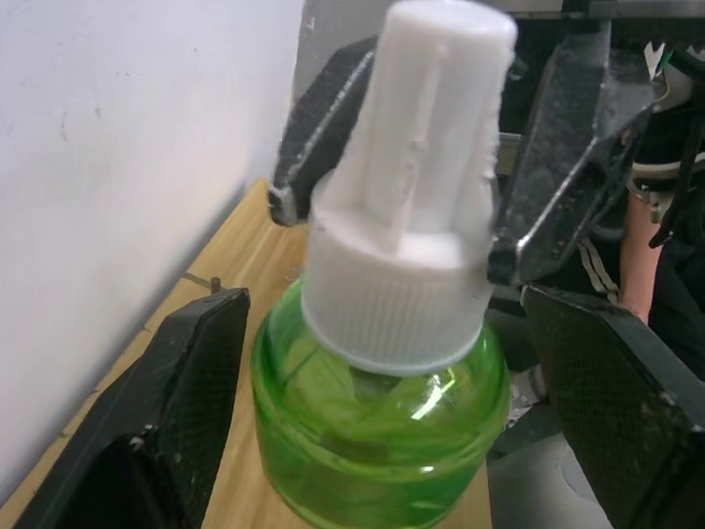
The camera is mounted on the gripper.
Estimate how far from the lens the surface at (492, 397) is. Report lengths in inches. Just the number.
3.2
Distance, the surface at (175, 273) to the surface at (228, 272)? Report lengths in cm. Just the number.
6.5
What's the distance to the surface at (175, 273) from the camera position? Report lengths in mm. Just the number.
451
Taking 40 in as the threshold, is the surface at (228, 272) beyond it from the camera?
no
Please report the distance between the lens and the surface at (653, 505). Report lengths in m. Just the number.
0.061
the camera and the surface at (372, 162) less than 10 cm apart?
yes
